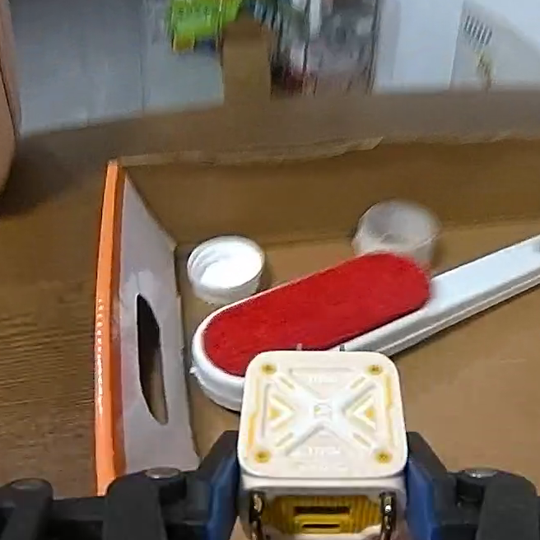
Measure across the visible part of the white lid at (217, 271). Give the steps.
Actual size ~ 4.2 cm
Edge pixels: (190, 281), (264, 255)
Apparent size = sqrt((264 - 190)**2 + (281 - 255)**2) = 78 px
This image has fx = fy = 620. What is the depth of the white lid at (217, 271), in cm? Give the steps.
Depth = focal length * actual size / apparent size = 620 * 4.2 / 78 = 33.4 cm
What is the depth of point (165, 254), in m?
0.331
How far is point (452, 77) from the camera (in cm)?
148.5
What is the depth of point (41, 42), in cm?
265.9
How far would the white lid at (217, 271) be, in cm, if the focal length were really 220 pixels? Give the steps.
Depth = focal length * actual size / apparent size = 220 * 4.2 / 78 = 11.8 cm
